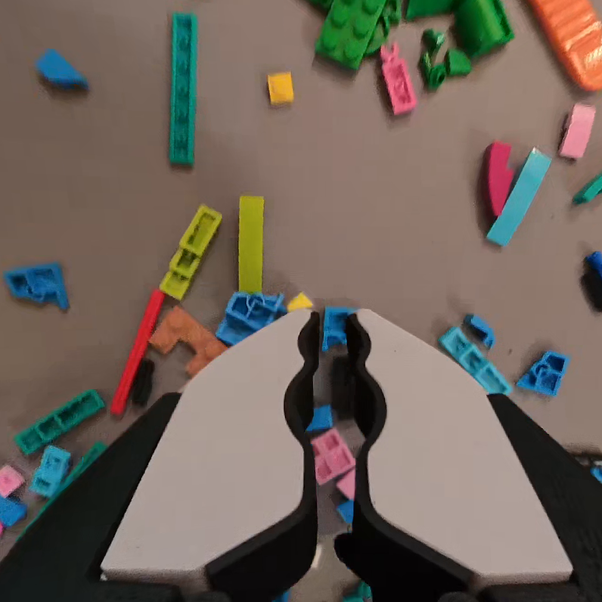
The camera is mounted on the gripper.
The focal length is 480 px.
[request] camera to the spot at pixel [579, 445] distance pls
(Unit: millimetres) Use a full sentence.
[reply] The spot at pixel [579, 445] appears at a camera distance of 176mm.
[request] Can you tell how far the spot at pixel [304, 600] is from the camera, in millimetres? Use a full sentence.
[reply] The z-distance from the camera to the spot at pixel [304, 600] is 178mm.
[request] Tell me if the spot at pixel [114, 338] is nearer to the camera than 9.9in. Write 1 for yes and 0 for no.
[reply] 1
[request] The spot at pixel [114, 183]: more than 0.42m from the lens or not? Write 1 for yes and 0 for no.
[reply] 0
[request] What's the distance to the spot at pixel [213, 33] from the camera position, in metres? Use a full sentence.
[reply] Measured from the camera, the spot at pixel [213, 33] is 0.176m away.
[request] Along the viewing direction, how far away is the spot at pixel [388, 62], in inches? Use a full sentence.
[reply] In this image, the depth of the spot at pixel [388, 62] is roughly 6.7in.
